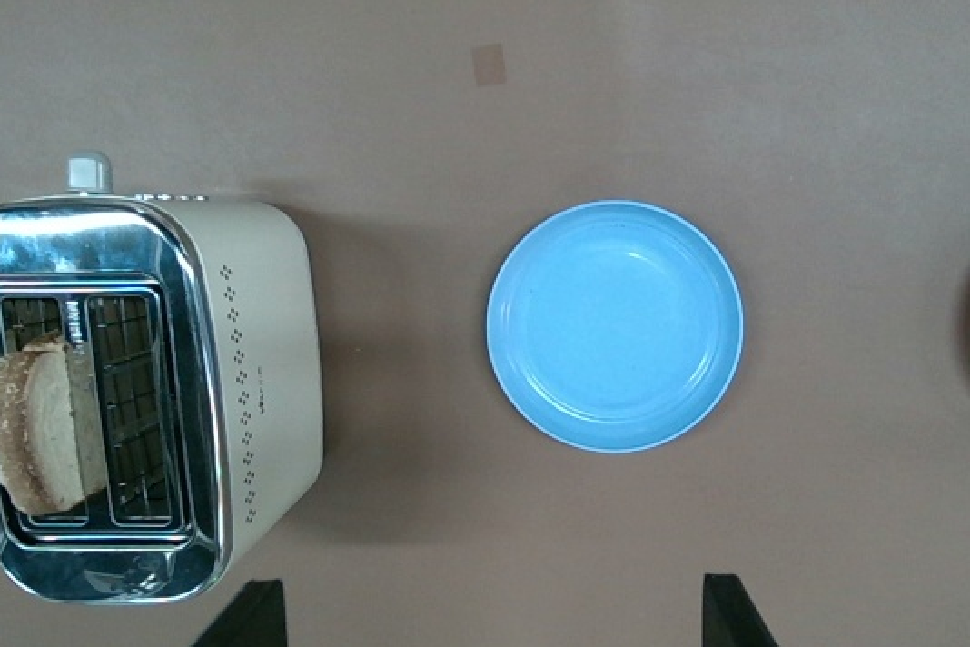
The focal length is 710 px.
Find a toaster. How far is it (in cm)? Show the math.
Position in the image: (180, 293)
Opposite edges: (126, 197), (157, 599)
Size in the image = sqrt((157 - 126)^2 + (599 - 197)^2) = 403 px
Physical size ≈ 24.5 cm
Distance from the camera = focal length * physical size / size in the image = 710 * 24.5 / 403 = 43.2 cm
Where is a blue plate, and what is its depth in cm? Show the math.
Position in the image: (616, 308)
Opposite edges: (487, 327), (742, 327)
Size in the image = 742 - 487 = 255 px
Physical size ≈ 19.8 cm
Distance from the camera = focal length * physical size / size in the image = 710 * 19.8 / 255 = 55.1 cm
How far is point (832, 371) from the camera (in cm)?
56.8
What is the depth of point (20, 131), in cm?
56.9
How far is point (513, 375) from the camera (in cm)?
56.4
